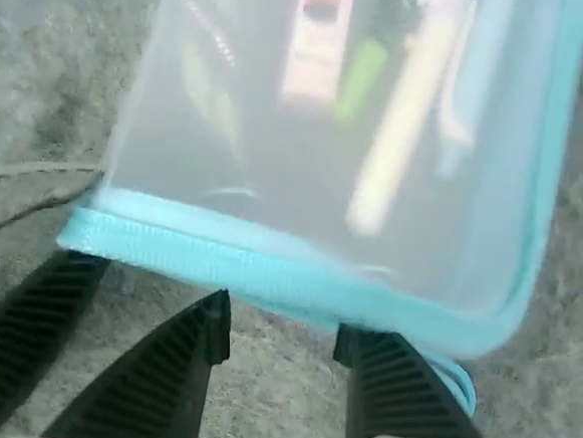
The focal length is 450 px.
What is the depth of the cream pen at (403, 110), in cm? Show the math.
True size ≈ 1.6 cm
Edge pixels: (389, 105), (426, 119)
Size in pixels = √((426 − 389)² + (119 − 105)²) = 40 px
Depth = focal length × true size / size in pixels = 450 × 1.6 / 40 = 18.0 cm
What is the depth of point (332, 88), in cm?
18.1
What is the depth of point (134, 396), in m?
0.090
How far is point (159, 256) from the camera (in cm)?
11.6
